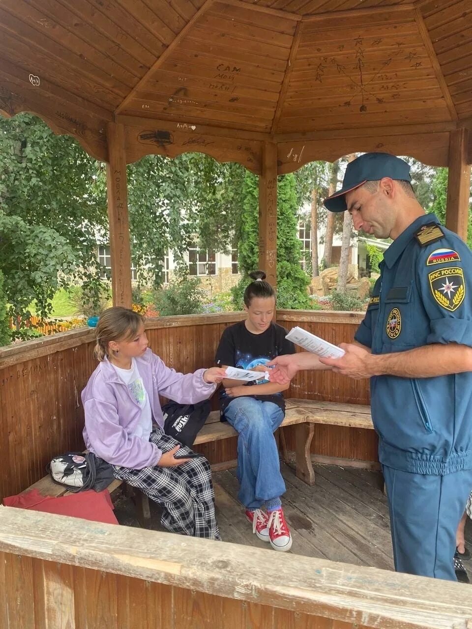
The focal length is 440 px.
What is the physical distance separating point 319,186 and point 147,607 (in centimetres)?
1315

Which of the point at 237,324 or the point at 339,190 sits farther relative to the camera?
the point at 237,324

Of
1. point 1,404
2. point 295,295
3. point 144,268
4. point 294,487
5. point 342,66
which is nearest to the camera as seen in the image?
point 1,404

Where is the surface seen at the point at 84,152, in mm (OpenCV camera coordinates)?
(-2135, -2280, 6230)

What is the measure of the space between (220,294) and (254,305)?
6.46 meters

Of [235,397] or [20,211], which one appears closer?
[235,397]

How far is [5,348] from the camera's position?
2.23 meters

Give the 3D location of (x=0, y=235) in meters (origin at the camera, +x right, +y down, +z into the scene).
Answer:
(-2.92, -0.98, 5.49)

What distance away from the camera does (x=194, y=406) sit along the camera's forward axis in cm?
288

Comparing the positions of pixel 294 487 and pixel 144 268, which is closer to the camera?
pixel 294 487

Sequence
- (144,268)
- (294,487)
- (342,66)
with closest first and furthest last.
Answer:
(342,66) → (294,487) → (144,268)

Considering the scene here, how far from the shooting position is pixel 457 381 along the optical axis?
1323mm

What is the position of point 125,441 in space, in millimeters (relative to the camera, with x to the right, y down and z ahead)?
(-587, 673, 2354)

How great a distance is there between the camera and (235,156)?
360 centimetres

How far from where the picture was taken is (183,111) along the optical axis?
3.19 metres

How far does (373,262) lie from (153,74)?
11307 mm

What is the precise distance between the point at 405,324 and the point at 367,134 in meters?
2.60

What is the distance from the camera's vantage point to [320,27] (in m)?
2.46

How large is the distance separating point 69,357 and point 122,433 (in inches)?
28.0

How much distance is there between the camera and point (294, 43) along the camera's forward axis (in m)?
2.60

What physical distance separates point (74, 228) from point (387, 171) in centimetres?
558

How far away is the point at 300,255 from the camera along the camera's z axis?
31.2 feet

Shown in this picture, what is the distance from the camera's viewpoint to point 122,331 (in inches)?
95.5
